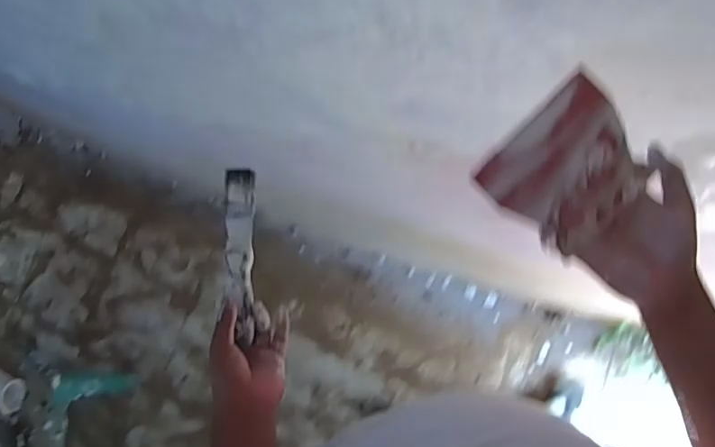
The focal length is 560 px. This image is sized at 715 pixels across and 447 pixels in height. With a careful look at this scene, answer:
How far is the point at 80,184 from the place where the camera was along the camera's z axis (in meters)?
1.69

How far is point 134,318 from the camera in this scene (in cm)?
153.6

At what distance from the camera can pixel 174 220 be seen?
163.9 centimetres

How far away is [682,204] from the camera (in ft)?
1.28

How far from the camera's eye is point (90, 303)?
155.8 centimetres

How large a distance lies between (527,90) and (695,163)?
0.23 metres

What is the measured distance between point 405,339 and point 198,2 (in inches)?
43.46

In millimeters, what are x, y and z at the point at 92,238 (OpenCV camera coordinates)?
(-841, 73, 1617)

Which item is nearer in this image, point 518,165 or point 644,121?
point 518,165

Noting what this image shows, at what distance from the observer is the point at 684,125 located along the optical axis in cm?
51.2

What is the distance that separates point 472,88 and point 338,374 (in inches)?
40.97

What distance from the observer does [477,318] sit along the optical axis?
1.50 m

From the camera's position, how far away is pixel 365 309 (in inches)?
59.72

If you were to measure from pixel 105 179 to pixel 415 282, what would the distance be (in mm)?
1039

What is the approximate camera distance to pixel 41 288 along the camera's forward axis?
5.163 feet

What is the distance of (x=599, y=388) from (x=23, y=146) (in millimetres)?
2029

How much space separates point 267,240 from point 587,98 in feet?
4.02

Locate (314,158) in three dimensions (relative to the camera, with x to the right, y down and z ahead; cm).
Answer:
(-8.1, -11.8, 102.1)

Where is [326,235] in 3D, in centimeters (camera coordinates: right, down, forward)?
(-8.3, 3.4, 150.3)
